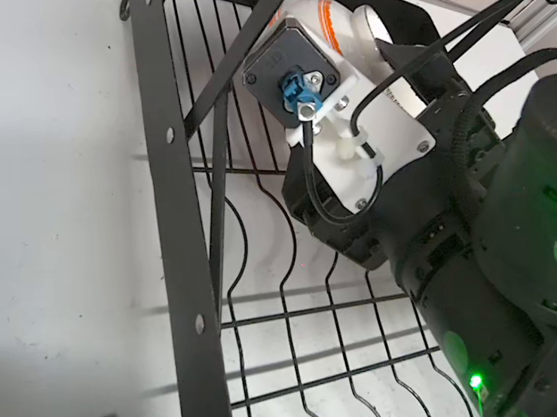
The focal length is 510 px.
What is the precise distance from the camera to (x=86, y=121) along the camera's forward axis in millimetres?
318

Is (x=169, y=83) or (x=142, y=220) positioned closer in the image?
(x=169, y=83)

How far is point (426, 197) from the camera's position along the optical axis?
0.229 meters

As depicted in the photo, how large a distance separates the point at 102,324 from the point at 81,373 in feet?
0.078

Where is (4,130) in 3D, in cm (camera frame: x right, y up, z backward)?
(-15.2, 4.2, -29.1)

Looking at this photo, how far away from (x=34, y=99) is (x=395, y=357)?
0.907ft

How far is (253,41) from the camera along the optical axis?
0.716 ft

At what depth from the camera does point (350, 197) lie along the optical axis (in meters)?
0.250

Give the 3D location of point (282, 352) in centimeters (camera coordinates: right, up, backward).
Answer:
(0.3, -7.8, -31.4)

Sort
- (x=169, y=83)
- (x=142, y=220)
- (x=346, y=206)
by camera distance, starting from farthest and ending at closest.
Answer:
(x=142, y=220) > (x=169, y=83) > (x=346, y=206)

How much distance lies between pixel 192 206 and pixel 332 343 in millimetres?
140

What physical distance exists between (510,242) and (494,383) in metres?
0.053

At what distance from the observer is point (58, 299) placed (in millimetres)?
271

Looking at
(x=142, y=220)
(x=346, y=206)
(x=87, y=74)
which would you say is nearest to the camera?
(x=346, y=206)

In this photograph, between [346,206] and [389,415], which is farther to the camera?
[389,415]

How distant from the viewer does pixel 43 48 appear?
32.3cm

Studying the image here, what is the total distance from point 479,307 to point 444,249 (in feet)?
0.092

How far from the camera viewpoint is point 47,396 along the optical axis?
253 mm

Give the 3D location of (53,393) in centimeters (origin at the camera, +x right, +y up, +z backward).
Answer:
(-10.3, -7.8, -25.4)

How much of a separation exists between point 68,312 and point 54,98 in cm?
12.3

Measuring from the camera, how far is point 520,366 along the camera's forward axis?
0.603ft

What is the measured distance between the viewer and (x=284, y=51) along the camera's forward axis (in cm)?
20.9
